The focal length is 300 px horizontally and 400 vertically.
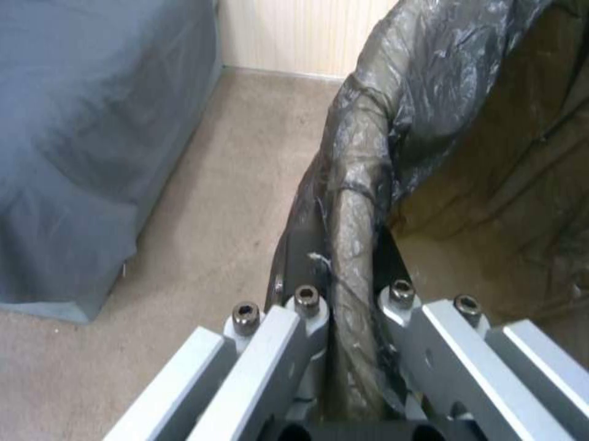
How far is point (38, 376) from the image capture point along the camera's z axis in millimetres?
500

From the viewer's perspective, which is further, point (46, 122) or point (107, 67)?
point (107, 67)

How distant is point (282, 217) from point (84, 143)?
15.51 inches

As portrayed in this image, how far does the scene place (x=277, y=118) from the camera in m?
0.904

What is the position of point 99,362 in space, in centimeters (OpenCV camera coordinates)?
(-33.9, 18.1, 51.4)

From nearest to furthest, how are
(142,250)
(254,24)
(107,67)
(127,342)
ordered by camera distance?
1. (107,67)
2. (127,342)
3. (142,250)
4. (254,24)

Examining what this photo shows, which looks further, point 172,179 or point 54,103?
point 172,179

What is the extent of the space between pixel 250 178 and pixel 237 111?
0.799 feet

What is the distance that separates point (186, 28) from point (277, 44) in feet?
1.258

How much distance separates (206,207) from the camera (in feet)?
2.326

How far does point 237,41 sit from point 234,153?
35.9 centimetres

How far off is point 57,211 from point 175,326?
0.811 ft

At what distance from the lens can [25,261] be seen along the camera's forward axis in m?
0.377

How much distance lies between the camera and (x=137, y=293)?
1.921ft

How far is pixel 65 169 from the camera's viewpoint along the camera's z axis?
0.388 m

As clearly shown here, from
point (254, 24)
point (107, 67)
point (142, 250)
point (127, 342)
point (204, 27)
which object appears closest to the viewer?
point (107, 67)

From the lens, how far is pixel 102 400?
48.2 centimetres

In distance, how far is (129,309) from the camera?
0.569 m

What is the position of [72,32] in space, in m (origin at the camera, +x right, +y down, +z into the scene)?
(-0.388, -0.252, 0.514)

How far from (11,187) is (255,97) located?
0.712m

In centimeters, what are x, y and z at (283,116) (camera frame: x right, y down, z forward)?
(-3.4, -24.8, 91.2)

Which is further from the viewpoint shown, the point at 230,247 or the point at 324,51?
the point at 324,51

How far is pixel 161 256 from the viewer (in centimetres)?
63.4
